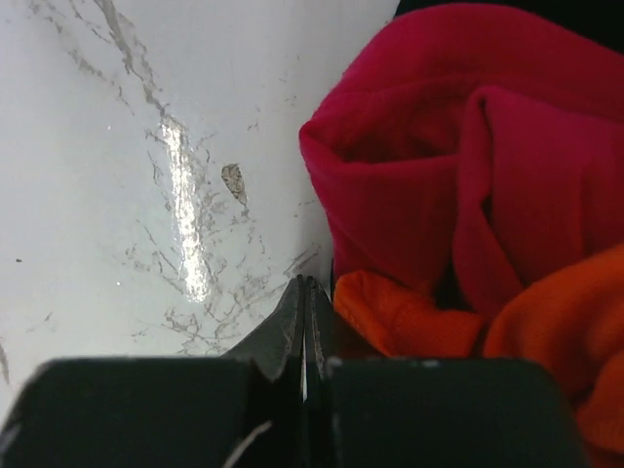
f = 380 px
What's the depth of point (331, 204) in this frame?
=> Approximately 100 millimeters.
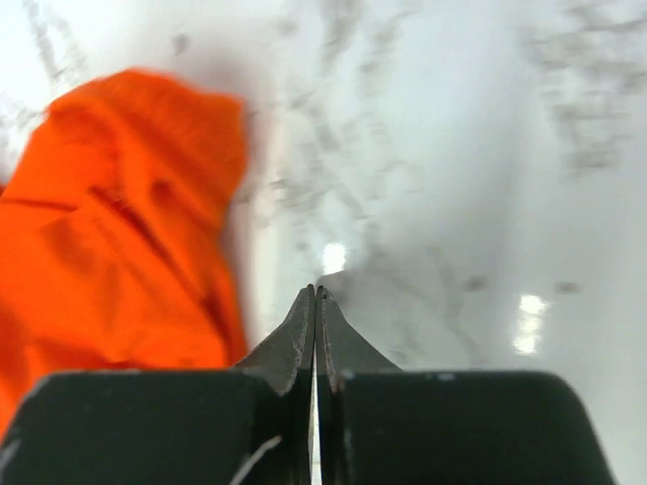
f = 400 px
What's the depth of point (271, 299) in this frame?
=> Approximately 162 millimeters.
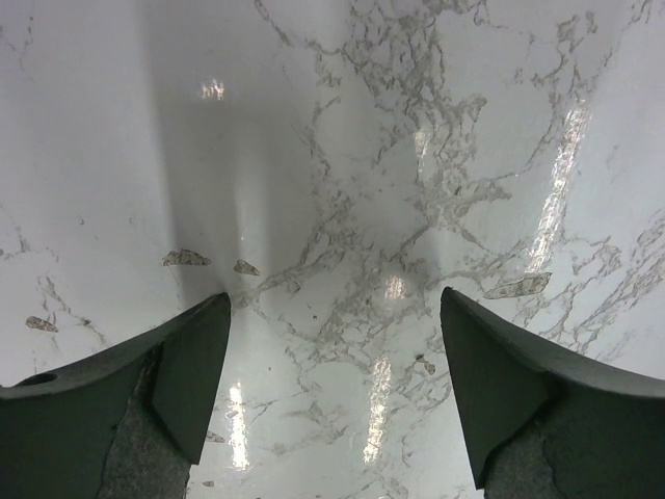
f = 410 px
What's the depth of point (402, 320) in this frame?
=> Approximately 164 millimeters.
